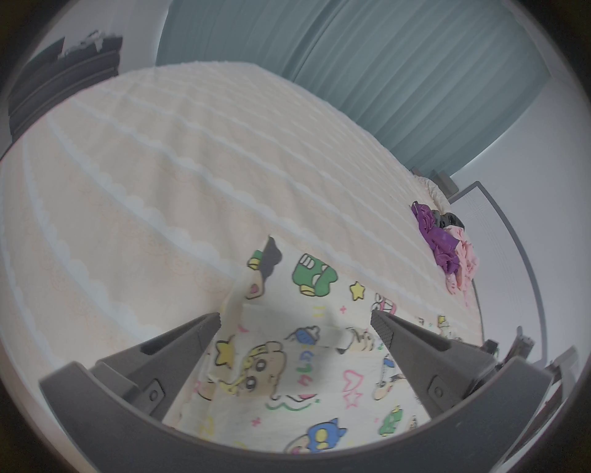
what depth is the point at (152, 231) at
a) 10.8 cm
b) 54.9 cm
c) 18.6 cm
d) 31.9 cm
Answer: a)
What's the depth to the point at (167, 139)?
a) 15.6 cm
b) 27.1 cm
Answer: a)
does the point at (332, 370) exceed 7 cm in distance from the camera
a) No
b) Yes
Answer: b)
